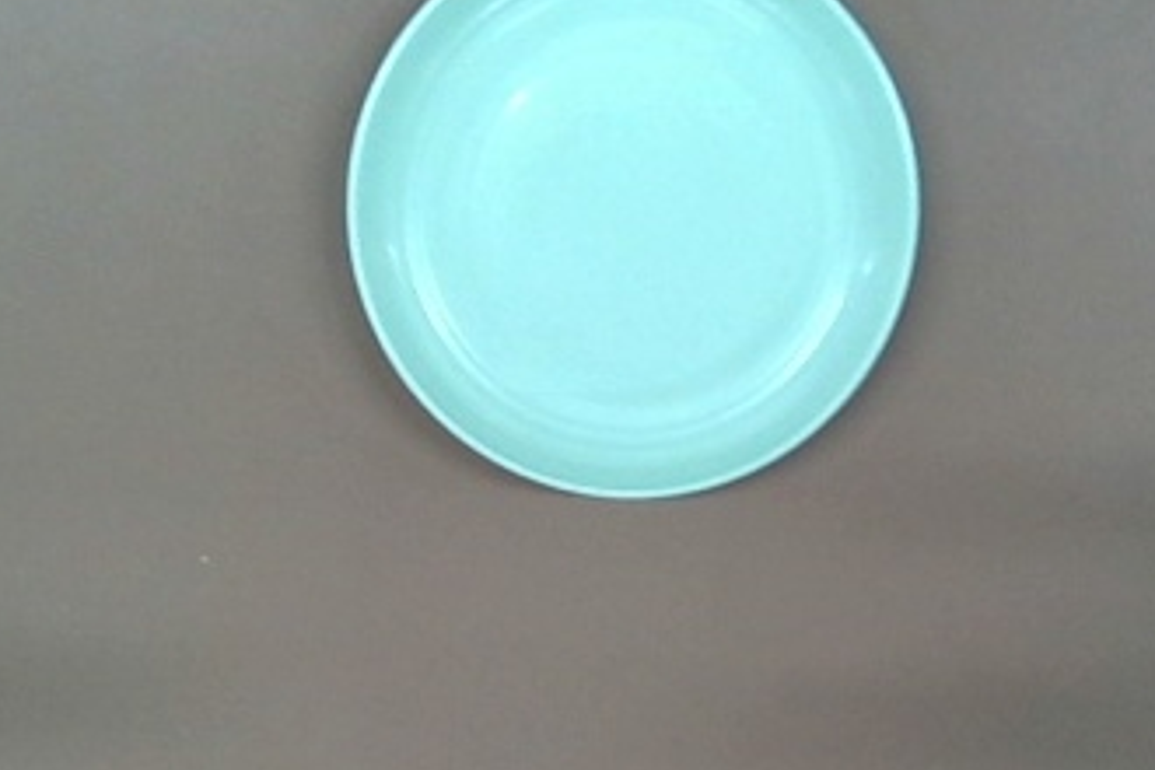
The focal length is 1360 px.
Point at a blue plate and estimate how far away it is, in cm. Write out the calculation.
Location: (635, 173)
Opposite edges: (351, 204), (918, 204)
Apparent span = 918 - 351 = 567 px
Physical span: about 19.8 cm
Depth = focal length * physical span / apparent span = 1360 * 19.8 / 567 = 47.5 cm
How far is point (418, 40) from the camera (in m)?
0.454
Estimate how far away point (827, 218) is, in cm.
48.9
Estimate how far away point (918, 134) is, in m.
0.488
